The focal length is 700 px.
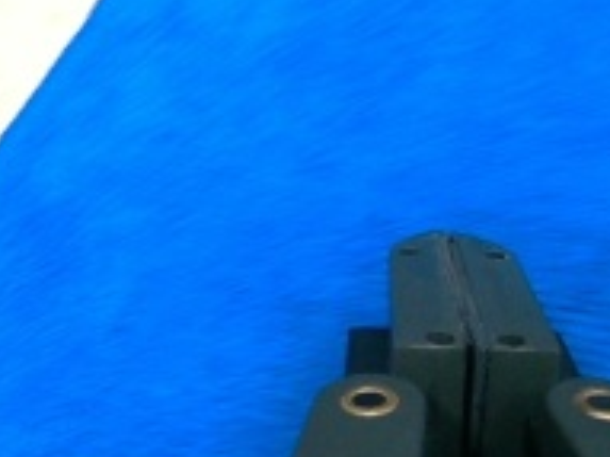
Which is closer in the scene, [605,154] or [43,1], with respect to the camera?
[605,154]

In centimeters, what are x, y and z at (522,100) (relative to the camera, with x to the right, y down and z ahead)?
(5.0, -2.9, 15.5)

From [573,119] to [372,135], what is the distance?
0.045 metres

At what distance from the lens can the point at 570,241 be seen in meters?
0.141

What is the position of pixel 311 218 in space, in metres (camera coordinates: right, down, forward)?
(0.002, -0.002, 0.153)

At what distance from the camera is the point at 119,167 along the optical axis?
0.523 feet

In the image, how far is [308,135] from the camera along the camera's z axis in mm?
160

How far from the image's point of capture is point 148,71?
169 millimetres

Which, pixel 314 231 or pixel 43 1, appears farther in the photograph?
pixel 43 1

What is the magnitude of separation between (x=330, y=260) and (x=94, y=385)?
0.054 m

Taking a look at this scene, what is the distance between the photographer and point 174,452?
0.126 meters

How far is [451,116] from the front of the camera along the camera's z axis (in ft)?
0.513

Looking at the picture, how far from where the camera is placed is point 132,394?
0.142 m

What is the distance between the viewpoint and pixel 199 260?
0.151 m

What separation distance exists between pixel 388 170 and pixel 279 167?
2.4 cm

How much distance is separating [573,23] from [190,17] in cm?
9.1

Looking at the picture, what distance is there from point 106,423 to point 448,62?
108 millimetres

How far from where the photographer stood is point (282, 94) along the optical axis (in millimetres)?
164

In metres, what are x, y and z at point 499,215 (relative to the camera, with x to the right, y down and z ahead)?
(0.042, -0.003, 0.146)

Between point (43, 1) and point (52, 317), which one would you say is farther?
point (43, 1)
